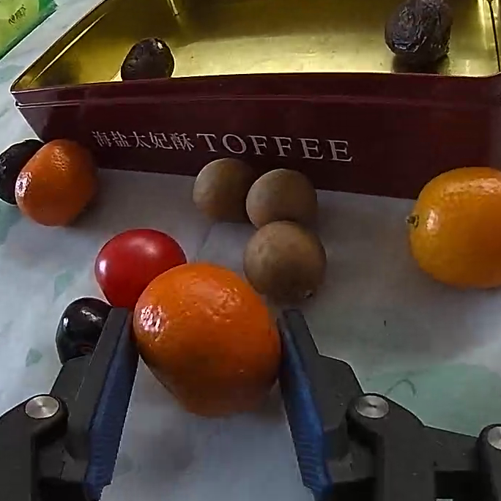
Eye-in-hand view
A vertical line sweeps across the photo from left to right. Which does it reach last, the green tissue pack or the orange at (206, 331)? the orange
Which wording, closer to or farther from, turns 'the green tissue pack is ___ the lens than the orange at (206, 331)' into a correct statement? farther from
If a scanner read this picture from top to bottom, which of the green tissue pack or the orange at (206, 331) would get scanned first? the green tissue pack
In a depth map coloured red for near and blue for far, would the green tissue pack be redder than the orange at (206, 331)? no
Sweeping the orange at (206, 331) closer to the green tissue pack: fingers go on which side of the orange at (206, 331), right or left, in the camera view? right
Moving your eyes upward from the bottom of the picture, which do you hit first: the orange at (206, 331) or the green tissue pack? the orange
